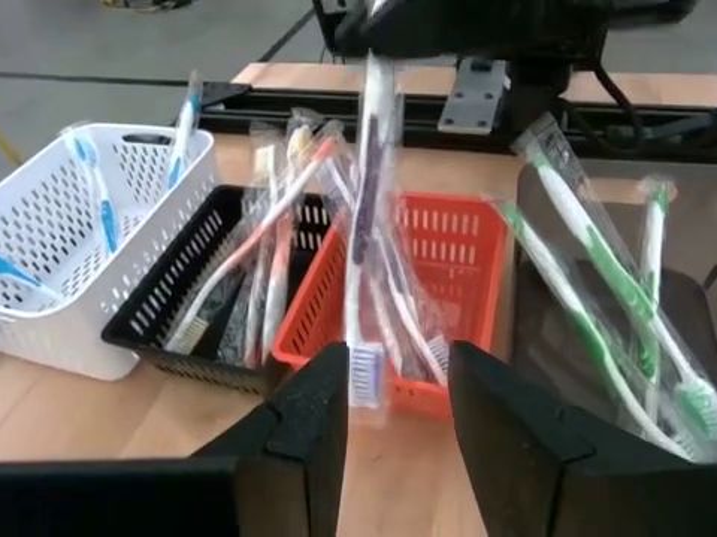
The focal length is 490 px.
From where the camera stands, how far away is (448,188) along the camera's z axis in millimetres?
430

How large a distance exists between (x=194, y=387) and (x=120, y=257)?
0.096 metres

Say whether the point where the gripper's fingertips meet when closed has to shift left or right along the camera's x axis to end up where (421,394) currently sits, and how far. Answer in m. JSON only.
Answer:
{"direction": "right", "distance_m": 0.023}

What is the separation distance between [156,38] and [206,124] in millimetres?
3340

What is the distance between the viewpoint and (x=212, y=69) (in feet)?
9.309

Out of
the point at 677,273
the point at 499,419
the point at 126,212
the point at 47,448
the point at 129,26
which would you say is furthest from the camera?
the point at 129,26

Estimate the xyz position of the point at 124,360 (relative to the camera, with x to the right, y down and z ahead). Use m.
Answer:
(-0.153, 0.060, 0.313)

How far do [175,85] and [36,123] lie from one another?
2.560 feet

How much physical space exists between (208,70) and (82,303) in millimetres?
2909

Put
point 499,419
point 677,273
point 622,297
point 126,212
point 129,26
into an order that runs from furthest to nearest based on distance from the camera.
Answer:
1. point 129,26
2. point 126,212
3. point 677,273
4. point 622,297
5. point 499,419

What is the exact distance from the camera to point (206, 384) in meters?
0.315

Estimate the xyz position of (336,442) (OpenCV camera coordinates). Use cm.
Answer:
(-0.4, 3.0, 8.3)

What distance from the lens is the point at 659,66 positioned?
2.203 m

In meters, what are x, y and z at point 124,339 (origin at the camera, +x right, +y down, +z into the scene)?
(-0.140, 0.042, 0.285)

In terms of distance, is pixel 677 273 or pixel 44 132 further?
pixel 44 132

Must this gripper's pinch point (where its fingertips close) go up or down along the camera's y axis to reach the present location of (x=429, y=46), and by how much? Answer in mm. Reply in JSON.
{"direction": "up", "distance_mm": 108}

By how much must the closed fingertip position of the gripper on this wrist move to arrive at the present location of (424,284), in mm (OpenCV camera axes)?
(40, -9, 243)

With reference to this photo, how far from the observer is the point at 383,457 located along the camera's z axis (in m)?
0.270

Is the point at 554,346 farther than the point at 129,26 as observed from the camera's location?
No

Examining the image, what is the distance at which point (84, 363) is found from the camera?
30.4 centimetres

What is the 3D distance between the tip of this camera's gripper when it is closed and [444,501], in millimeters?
177

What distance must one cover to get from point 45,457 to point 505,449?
317 mm

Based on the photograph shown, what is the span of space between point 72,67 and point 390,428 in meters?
3.661

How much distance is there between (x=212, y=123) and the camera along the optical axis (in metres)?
0.541

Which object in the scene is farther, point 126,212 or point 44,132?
point 44,132

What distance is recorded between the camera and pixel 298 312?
27.7 cm

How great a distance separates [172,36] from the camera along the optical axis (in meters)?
3.292
